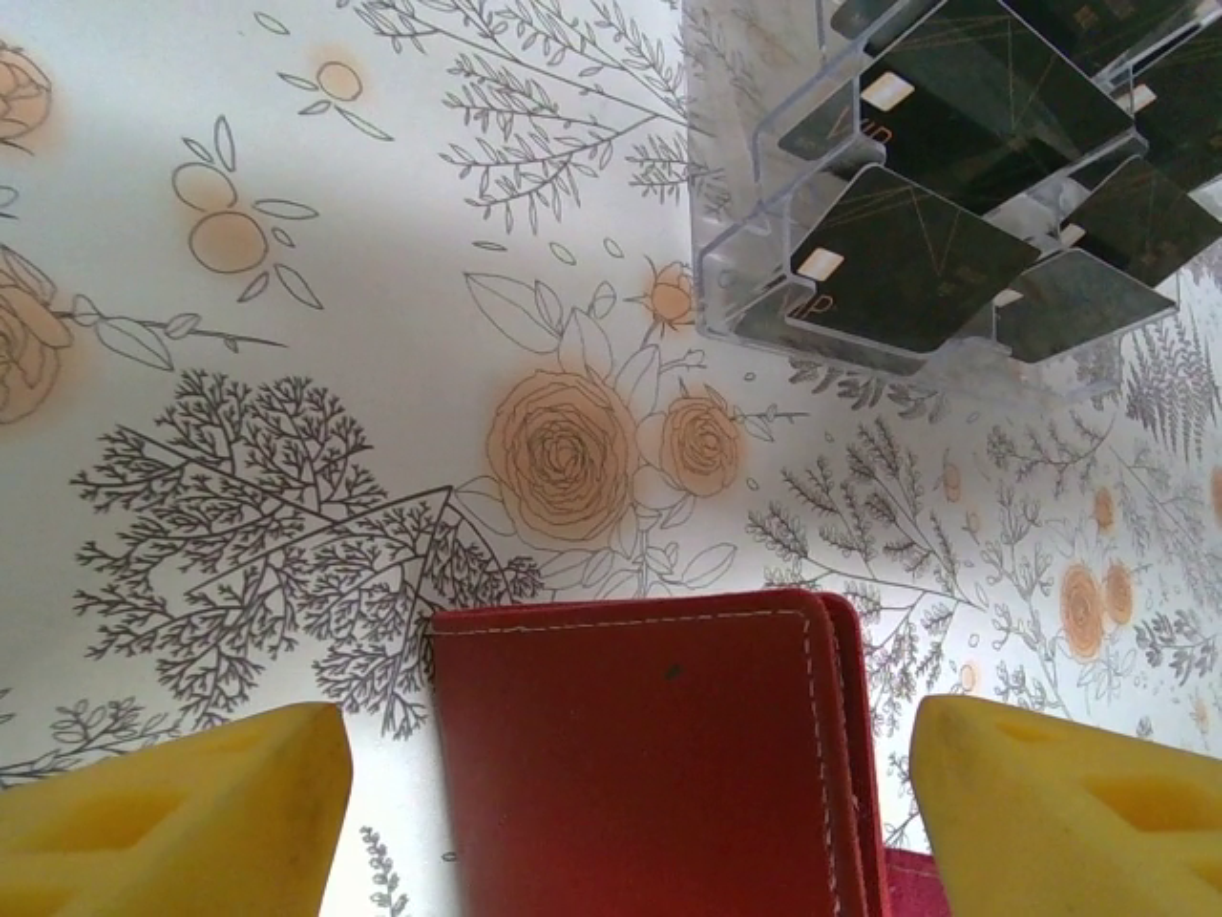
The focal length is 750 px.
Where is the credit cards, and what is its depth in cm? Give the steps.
Pixel: (896, 258)
Opposite edges: (871, 341), (944, 200)
Size in pixels = √((944 - 871)² + (341 - 200)²) = 159 px
Physical size ≈ 4.4 cm
Distance = focal length · physical size / size in pixels = 750 · 4.4 / 159 = 20.8 cm
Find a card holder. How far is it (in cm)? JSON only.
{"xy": [640, 765], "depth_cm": 11.5}
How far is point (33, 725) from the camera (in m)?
0.107
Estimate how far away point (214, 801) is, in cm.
6.7
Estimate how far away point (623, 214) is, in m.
0.187
